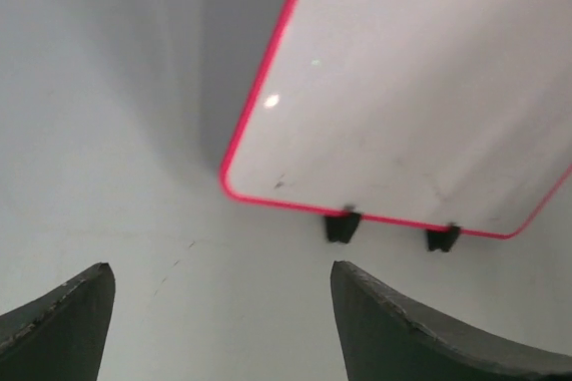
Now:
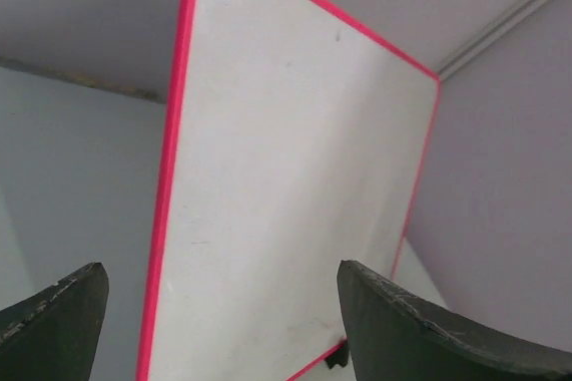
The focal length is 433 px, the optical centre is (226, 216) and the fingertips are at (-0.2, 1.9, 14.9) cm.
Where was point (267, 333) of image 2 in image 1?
[373, 147]
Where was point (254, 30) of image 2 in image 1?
out of view
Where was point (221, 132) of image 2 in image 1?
out of view
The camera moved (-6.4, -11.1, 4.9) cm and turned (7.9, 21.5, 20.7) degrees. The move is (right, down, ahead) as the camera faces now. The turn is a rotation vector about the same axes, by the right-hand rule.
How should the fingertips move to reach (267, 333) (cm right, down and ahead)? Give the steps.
Match in image 1: (373, 147)
Lens distortion: small
Corrected for the turn = (373, 147) rotated by (-7.9, -21.5, -20.7) degrees = (186, 192)
Disparity in y = 192 - 333 = -141 px
Pixels from centre = 192 - 216 = -24 px
Depth = (focal length * move down - pixels from centre * move ahead) / disparity = (433 * (-11.1) - (-24) * 4.9) / (-141) = (-4806.3 - (-117.6)) / (-141) = -4688.7 / (-141) = 33.3 cm
Right of the camera = (x - centre x) * depth / focal length = (267 - 226) * 33.3 / 433 = 3.2 cm
Down from the camera = (y - centre y) * depth / focal length = (333 - 216) * 33.3 / 433 = 9.0 cm
From the fingertips = (right, down, depth) - fingertips = (3.2, 9.0, 33.3) - (-0.2, 1.9, 14.9) = (3.4, 7.1, 18.4) cm
If I closed now, would that point be between the fingertips? no
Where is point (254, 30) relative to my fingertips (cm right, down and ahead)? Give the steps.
Match in image 1: out of view, so can't triangulate
Depth by eye: about 22.3 cm
Right of the camera = (x - centre x) * depth / focal length = (254 - 226) * 22.3 / 433 = 1.4 cm
Down from the camera = (y - centre y) * depth / focal length = (30 - 216) * 22.3 / 433 = -9.6 cm
From the fingertips = (right, down, depth) - fingertips = (1.4, -9.6, 22.3) - (-0.2, 1.9, 14.9) = (1.6, -11.5, 7.4) cm
If I closed now, would that point be between the fingertips? no
